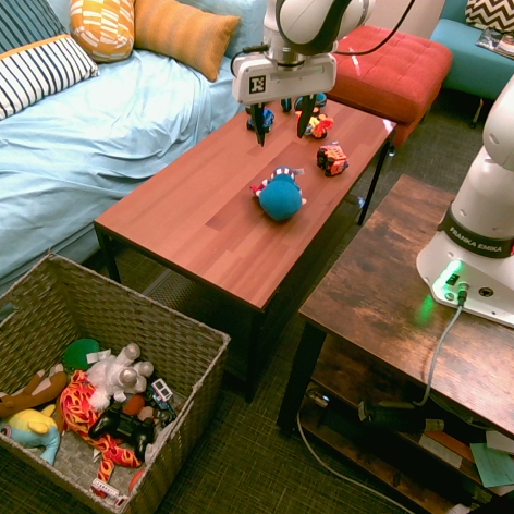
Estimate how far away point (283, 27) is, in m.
0.592
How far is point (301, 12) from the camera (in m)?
0.566
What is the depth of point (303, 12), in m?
0.565
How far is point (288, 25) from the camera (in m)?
0.585
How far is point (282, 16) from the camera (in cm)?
58.5
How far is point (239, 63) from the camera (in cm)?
73.3
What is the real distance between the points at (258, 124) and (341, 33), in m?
0.255
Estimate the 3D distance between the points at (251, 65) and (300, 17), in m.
0.174
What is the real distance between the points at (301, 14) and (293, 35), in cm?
2.9
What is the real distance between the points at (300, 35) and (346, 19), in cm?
7.3
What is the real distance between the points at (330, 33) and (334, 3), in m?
0.037
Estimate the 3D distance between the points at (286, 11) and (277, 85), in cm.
19.8
